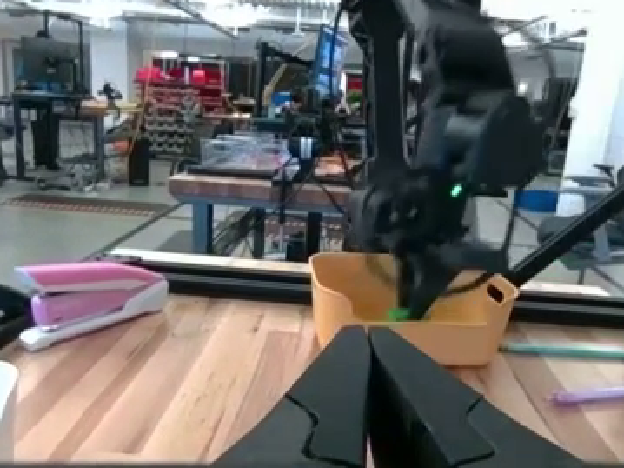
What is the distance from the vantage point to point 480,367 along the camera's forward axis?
56.4 centimetres

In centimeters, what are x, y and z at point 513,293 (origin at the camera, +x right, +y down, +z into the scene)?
(20.3, 6.0, 56.1)

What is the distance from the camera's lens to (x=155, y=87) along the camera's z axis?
502.5 cm

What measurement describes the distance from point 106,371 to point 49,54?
17.311ft

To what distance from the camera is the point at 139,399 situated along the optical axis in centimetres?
46.8

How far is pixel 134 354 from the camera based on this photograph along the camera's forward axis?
0.548m

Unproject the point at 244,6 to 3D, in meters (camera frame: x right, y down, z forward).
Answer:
(-0.580, -1.956, 4.928)

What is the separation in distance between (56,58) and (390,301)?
5.234 metres

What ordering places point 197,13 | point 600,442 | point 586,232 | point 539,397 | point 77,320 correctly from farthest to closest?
1. point 197,13
2. point 586,232
3. point 77,320
4. point 539,397
5. point 600,442

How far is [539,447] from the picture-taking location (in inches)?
2.37

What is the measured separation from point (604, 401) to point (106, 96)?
17.200 feet

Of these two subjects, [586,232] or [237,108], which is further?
[237,108]

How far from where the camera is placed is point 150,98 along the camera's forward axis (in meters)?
5.046

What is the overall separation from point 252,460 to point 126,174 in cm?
554.4

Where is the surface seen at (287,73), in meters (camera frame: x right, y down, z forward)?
(-0.135, -0.901, 3.223)

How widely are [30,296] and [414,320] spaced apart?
0.374 m

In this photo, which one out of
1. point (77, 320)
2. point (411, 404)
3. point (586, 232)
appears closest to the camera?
point (411, 404)

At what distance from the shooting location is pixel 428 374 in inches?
3.15

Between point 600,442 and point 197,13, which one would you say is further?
point 197,13

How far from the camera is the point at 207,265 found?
0.794m

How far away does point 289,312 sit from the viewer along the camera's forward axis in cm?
68.6

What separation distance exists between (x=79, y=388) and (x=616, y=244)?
3.152 metres

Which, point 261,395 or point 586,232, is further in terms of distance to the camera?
point 586,232
